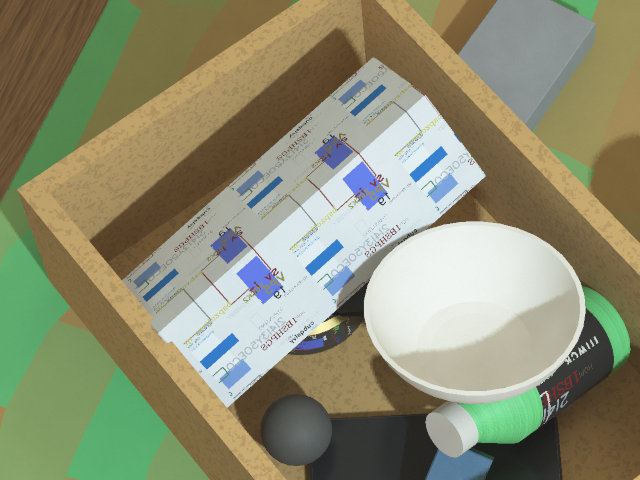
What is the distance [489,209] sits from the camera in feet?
4.85

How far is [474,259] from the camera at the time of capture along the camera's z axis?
1367mm

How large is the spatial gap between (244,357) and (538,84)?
0.960ft

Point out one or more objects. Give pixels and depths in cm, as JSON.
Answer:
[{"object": "box", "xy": [303, 228], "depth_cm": 133.1}, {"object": "bowl", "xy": [474, 311], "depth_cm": 136.6}]

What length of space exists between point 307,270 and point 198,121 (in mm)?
141

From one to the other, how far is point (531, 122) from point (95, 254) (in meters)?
0.32

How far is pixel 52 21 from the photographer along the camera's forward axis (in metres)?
2.44

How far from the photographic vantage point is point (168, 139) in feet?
4.66

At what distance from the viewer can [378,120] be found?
1339 mm

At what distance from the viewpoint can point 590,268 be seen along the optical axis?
138.7cm

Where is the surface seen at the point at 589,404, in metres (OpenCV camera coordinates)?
(0.164, 0.100, 1.417)

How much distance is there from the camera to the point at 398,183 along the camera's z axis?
4.414 ft

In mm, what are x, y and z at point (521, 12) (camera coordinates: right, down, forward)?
(132, -149, 1527)

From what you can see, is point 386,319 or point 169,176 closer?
point 386,319

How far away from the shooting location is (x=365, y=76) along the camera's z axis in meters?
1.38

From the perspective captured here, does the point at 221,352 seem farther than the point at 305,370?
No

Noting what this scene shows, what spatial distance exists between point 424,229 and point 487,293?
5.3cm

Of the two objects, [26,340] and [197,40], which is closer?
[26,340]
